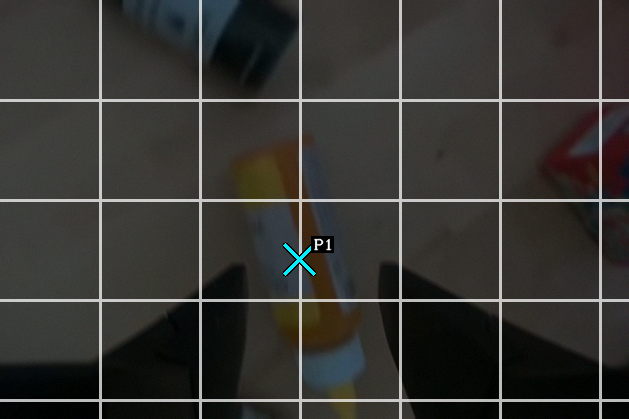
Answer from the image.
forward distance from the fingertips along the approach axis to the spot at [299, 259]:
3 cm.
